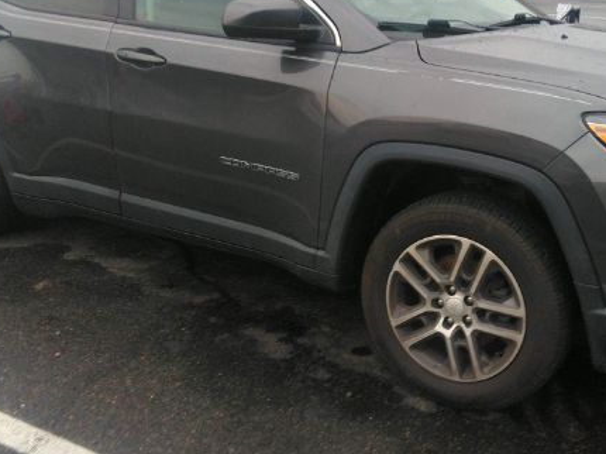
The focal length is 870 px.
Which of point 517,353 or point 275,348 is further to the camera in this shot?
point 275,348

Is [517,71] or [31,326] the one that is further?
[31,326]

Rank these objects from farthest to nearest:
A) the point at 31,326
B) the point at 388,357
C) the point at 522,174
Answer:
the point at 31,326 → the point at 388,357 → the point at 522,174

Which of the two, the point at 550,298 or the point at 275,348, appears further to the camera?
the point at 275,348

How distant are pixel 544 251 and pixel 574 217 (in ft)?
0.55

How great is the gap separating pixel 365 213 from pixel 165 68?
3.53 ft

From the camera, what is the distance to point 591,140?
263 centimetres

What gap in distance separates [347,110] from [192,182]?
0.85m

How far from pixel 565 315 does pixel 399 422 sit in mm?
689

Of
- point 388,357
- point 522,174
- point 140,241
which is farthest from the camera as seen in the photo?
point 140,241

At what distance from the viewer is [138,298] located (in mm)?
4124

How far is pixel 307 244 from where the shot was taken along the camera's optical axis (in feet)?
10.9

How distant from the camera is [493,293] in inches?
116

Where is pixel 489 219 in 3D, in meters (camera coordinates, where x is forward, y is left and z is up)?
(2.84, -0.61, 0.03)

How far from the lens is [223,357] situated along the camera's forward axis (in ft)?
11.6

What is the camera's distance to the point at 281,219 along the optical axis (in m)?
3.38

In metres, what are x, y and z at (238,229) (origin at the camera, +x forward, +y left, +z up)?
(3.53, 0.25, -0.01)

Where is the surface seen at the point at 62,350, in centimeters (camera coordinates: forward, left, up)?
(364, 97, -49)

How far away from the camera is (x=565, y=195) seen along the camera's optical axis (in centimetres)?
267

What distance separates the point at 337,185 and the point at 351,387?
2.49 feet

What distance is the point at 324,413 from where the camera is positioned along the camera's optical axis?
3.13 metres

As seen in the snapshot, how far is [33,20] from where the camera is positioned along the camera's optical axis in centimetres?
415

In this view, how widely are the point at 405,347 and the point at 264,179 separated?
2.72 feet
